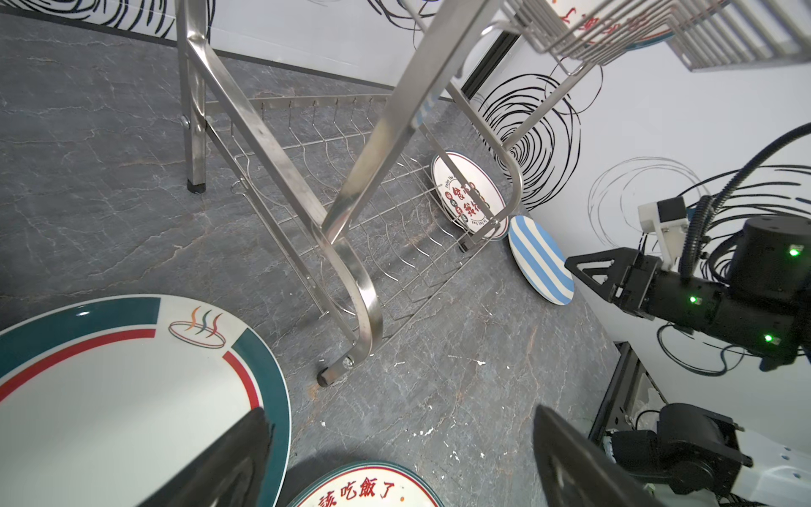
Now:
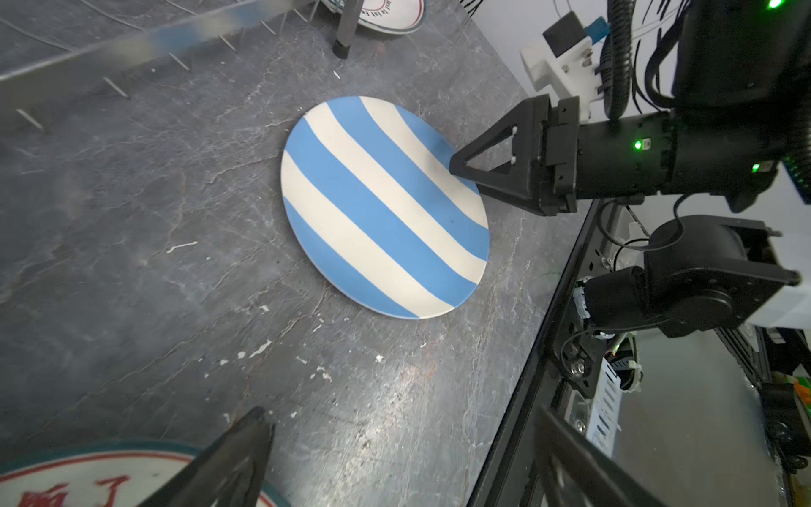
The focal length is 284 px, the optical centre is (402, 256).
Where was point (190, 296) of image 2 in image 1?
[402, 393]
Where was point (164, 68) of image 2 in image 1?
[393, 262]
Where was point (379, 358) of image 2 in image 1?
[482, 455]
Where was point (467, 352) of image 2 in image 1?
[530, 467]
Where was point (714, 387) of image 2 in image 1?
out of view
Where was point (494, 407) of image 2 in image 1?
out of view
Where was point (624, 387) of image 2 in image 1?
out of view
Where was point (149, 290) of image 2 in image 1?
[388, 386]
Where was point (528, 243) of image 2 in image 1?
[569, 392]
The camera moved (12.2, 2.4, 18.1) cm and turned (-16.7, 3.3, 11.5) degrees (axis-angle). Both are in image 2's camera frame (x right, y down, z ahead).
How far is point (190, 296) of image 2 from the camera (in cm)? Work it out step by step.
Match in image 1: (402, 393)
Lens distortion: small, but non-square pixels can throw off triangulation
Depth by eye ≈ 16.3 cm
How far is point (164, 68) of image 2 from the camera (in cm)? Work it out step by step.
Match in image 1: (393, 262)
Lens distortion: small, but non-square pixels can throw off triangulation
Depth by eye ≈ 19.9 cm
